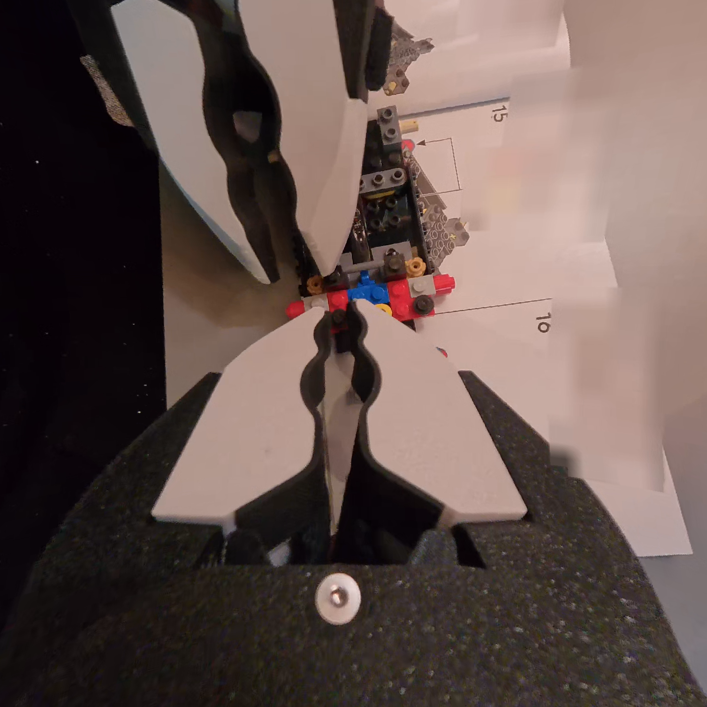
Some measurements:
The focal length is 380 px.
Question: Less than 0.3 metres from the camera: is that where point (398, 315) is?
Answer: yep

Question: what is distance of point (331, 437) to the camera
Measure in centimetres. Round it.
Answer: 15 centimetres, roughly.

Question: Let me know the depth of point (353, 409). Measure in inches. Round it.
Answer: It's 6 inches away.

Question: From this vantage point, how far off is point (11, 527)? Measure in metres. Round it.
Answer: 0.19 metres, roughly.

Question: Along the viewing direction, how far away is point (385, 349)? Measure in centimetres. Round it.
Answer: Maybe 10 centimetres.

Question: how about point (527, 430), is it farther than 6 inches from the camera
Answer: nope

